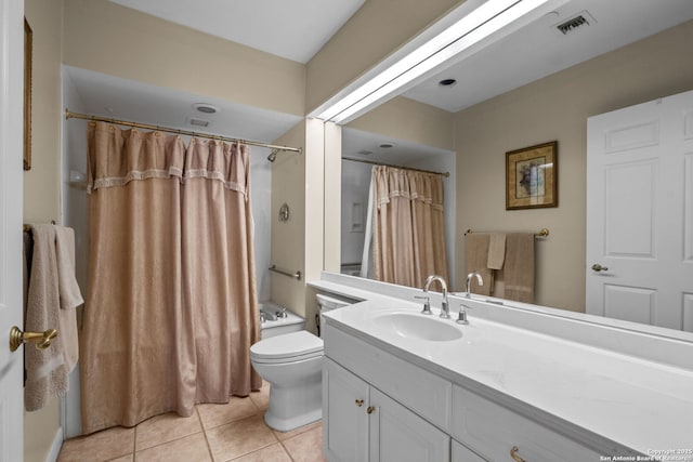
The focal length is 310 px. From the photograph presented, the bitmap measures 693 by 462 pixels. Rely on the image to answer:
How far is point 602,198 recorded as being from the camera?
105 cm

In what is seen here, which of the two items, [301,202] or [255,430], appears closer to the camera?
[255,430]

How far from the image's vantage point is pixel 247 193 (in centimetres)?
236

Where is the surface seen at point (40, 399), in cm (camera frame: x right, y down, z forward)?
(-100, 55, 102)

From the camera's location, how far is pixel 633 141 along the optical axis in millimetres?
1001

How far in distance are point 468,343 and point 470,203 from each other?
0.65m

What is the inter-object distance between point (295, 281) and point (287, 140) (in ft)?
4.07

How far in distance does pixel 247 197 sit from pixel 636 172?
2.15m

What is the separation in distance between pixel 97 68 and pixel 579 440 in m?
2.62

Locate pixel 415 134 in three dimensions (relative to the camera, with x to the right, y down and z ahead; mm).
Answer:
(390, -547, 1772)

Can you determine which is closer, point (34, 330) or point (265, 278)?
point (34, 330)

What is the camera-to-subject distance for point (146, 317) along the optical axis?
6.68 ft

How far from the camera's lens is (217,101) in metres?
2.17

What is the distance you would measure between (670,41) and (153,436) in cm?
288

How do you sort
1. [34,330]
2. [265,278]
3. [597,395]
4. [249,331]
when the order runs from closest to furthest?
[597,395] → [34,330] → [249,331] → [265,278]

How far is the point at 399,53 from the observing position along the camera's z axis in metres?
1.62

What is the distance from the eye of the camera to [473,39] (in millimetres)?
1403

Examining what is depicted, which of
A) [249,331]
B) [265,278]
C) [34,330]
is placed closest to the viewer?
[34,330]

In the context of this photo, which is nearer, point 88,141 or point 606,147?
point 606,147

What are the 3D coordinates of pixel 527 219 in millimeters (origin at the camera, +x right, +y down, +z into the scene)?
(730, -48, 1258)

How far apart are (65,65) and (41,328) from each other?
152cm

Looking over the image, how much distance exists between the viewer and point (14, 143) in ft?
2.55

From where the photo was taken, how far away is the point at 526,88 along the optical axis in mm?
1237
